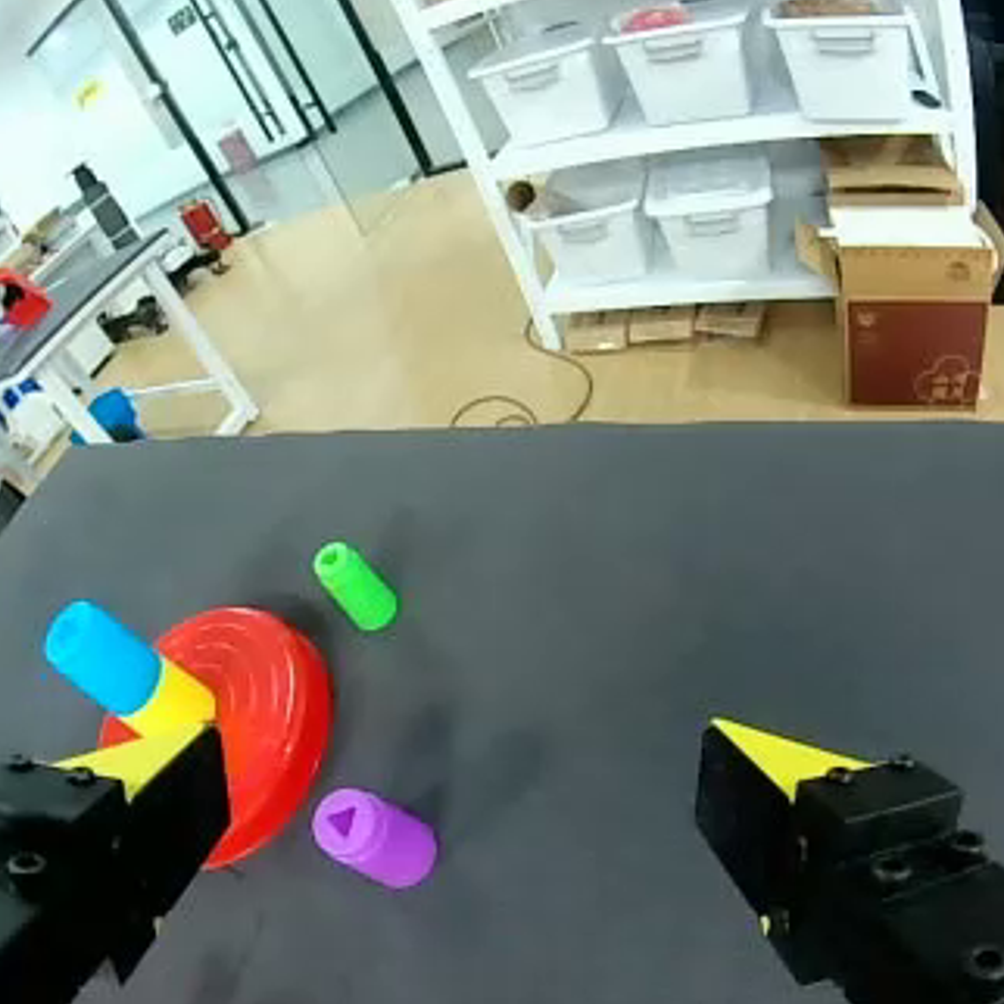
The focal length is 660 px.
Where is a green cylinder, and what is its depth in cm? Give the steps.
Pixel: (357, 581)
Endpoints: (321, 548), (389, 624)
Size in the image = sqrt((389 - 321)**2 + (624 - 548)**2) = 102 px
Actual size ~ 5.9 cm
Depth = focal length * actual size / size in the image = 660 * 5.9 / 102 = 38.2 cm
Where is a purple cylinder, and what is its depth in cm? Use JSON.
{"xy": [369, 840], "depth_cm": 23.8}
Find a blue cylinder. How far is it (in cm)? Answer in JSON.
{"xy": [101, 653], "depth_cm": 29.6}
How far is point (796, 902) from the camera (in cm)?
6.8
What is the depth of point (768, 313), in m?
1.566
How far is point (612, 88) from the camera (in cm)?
133.0
